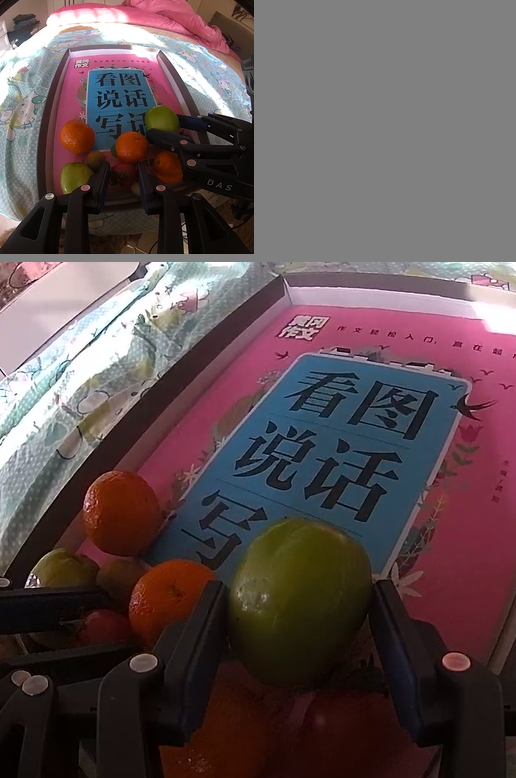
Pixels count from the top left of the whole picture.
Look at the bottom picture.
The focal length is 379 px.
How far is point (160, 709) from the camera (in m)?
0.066
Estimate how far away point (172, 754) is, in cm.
8.9
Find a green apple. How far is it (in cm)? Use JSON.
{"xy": [298, 602], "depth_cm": 9.8}
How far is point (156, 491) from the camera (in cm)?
20.2
